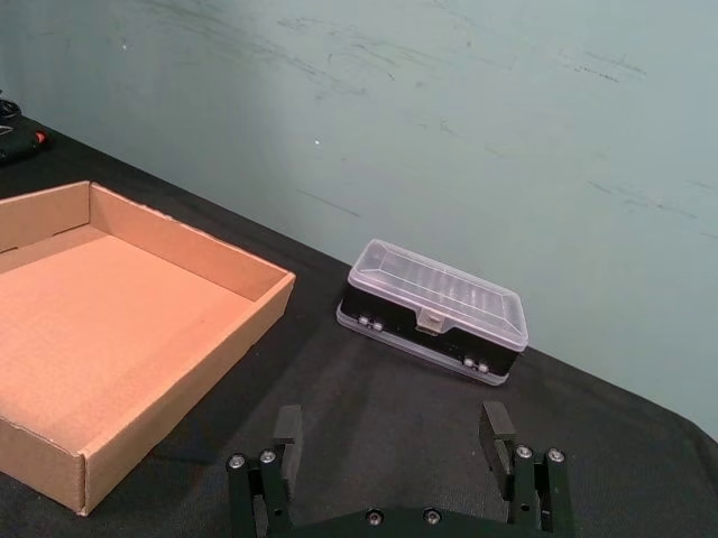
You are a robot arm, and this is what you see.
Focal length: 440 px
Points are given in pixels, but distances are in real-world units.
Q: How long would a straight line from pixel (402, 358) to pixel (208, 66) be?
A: Pixel (208, 66) lies at a distance from pixel (402, 358) of about 63.3cm.
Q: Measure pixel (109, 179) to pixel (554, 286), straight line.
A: Measured point to point, pixel (109, 179) and pixel (554, 286) are 62.0cm apart.
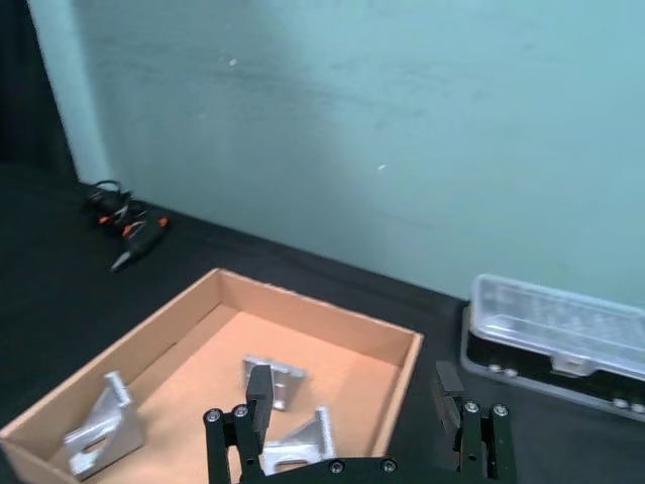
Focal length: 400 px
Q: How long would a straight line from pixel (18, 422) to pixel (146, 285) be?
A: Pixel (146, 285) lies at a distance from pixel (18, 422) of about 19.9cm.
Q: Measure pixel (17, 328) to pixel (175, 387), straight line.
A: Measured point to point, pixel (17, 328) and pixel (175, 387) are 16.4cm apart.
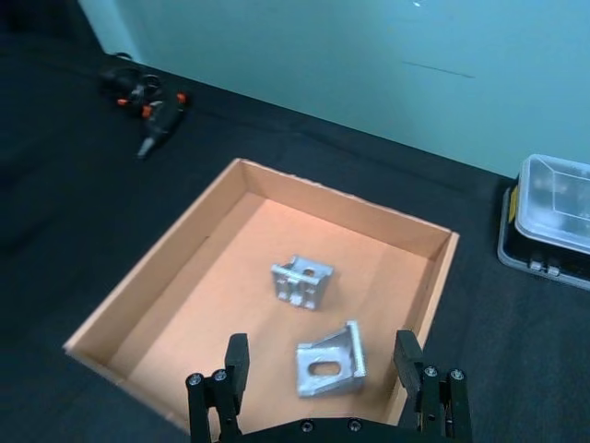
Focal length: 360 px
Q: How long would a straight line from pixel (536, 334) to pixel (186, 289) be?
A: Pixel (186, 289) lies at a distance from pixel (536, 334) of about 26.8cm.
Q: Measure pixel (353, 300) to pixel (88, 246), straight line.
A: Measured point to point, pixel (353, 300) and pixel (88, 246) are 24.0cm apart.
